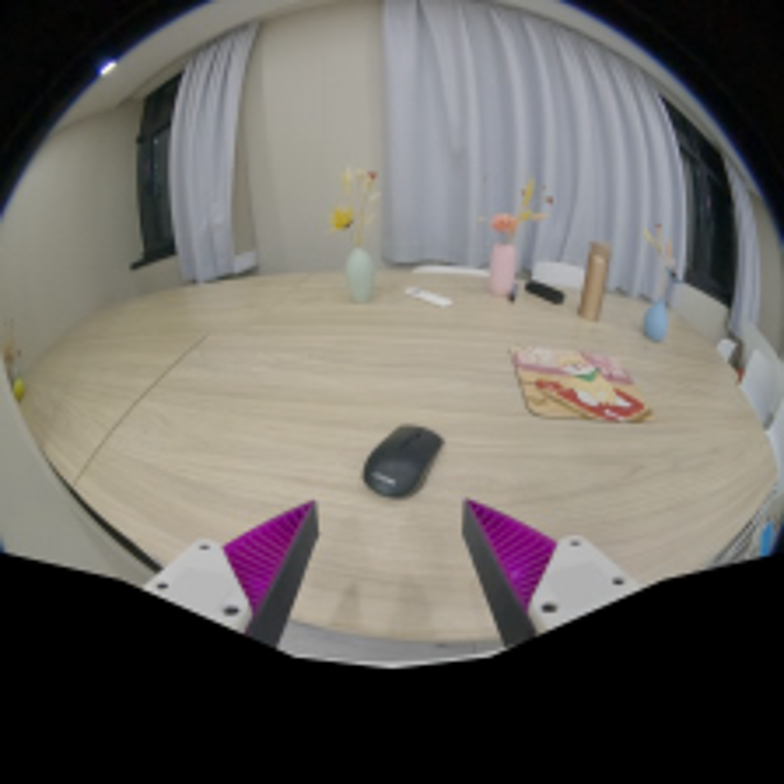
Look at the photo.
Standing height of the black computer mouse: 30 mm
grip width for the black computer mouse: 55 mm
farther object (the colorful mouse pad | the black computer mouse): The colorful mouse pad
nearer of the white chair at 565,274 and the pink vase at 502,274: The pink vase
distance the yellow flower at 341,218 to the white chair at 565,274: 1113 mm
